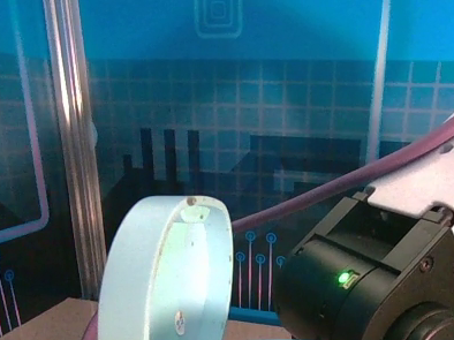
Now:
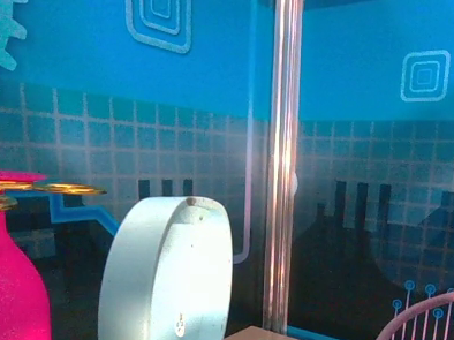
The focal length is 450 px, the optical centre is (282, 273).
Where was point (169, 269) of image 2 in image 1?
moved
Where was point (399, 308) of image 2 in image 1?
hidden
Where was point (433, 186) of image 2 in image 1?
[241, 129]
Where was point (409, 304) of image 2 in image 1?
[233, 253]
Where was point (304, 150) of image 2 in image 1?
[99, 94]
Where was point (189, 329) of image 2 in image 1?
moved
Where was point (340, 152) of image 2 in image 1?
[139, 96]
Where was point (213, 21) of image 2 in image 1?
out of view
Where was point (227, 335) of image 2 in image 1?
[38, 314]
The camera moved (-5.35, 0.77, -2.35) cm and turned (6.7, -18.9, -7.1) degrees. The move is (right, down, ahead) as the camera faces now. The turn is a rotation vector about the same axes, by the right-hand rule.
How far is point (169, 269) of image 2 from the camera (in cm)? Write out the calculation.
Same point in image 1: it moved, so can't triangulate
Estimated depth ≈ 9.3 cm
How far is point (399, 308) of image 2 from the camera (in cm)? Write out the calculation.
Same point in image 1: hidden, so can't triangulate
Estimated depth ≈ 80.7 cm
